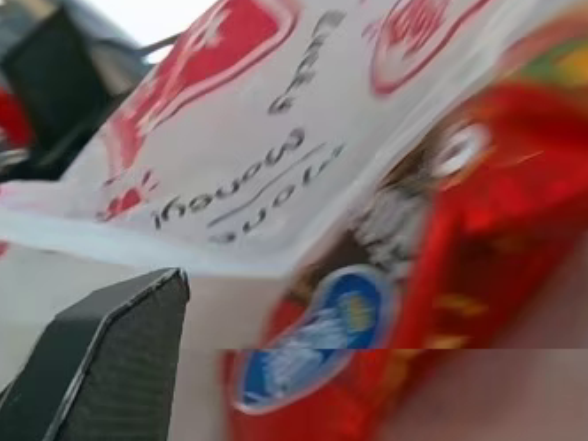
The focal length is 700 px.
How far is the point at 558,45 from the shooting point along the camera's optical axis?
0.437 ft

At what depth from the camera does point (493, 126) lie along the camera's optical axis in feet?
0.45

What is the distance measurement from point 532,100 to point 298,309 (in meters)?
0.08

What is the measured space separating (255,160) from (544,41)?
114 mm

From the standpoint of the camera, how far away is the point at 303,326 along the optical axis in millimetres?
175

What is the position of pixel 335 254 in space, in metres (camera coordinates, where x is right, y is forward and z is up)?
(0.010, 0.173, -0.008)

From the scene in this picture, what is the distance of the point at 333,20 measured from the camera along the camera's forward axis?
24.4 centimetres

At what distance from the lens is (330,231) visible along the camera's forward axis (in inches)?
7.01

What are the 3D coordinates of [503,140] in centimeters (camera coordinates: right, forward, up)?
(4.1, 13.5, 1.6)

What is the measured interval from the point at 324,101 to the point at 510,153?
0.10m

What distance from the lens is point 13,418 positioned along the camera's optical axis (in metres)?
0.06

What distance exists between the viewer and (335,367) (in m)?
0.17

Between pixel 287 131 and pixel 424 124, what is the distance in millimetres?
71

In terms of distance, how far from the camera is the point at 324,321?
0.560 ft

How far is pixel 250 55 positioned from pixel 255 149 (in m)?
0.05

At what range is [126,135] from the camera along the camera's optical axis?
28.1 centimetres

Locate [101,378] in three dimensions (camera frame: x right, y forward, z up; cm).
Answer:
(-1.9, 7.2, -1.6)
